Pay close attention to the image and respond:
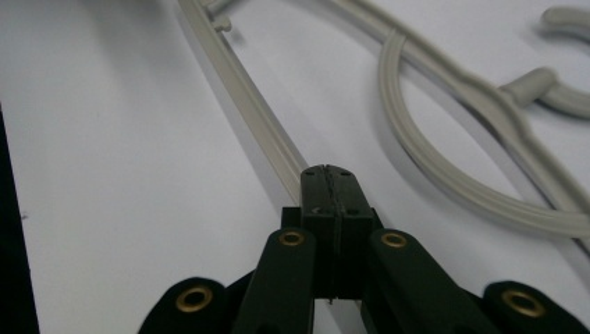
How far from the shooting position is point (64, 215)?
14.2 centimetres

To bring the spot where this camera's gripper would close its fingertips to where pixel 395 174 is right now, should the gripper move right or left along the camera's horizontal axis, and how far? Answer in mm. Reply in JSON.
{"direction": "right", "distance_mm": 37}

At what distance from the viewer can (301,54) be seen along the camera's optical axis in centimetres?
17.3

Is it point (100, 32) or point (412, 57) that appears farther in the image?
point (100, 32)

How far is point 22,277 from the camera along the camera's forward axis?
131 mm

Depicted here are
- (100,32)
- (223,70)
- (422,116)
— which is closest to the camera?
(422,116)

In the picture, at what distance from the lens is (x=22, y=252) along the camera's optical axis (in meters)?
0.136

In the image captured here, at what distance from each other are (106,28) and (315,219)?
0.202 meters

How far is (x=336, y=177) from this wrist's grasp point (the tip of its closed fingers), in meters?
0.020

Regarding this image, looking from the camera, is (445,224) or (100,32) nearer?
(445,224)

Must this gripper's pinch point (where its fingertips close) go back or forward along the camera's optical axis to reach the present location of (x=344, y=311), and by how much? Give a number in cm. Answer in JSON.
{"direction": "back", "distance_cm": 1.8}

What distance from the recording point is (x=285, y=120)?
0.509 feet

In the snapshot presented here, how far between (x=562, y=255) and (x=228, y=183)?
129 millimetres

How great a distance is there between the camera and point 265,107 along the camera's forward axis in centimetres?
15.7

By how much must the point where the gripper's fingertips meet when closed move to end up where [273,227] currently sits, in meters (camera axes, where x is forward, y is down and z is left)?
(0.019, 0.020, 0.018)

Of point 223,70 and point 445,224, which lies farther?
point 223,70

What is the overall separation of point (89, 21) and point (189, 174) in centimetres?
14.1

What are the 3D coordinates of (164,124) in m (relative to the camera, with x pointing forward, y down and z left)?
(0.160, -0.022, 0.069)

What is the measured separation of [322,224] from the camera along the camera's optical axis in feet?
0.243

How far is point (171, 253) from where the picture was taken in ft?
0.430

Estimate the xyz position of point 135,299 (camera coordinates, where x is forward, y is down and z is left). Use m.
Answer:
(0.124, 0.055, 0.066)

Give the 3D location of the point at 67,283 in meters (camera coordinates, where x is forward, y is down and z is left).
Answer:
(0.129, 0.050, 0.097)

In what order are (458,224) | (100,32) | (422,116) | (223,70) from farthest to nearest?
(100,32)
(223,70)
(422,116)
(458,224)

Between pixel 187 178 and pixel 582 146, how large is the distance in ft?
0.598

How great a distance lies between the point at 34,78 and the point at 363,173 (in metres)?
0.200

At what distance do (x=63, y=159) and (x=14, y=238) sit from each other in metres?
0.042

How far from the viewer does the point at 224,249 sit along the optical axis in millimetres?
130
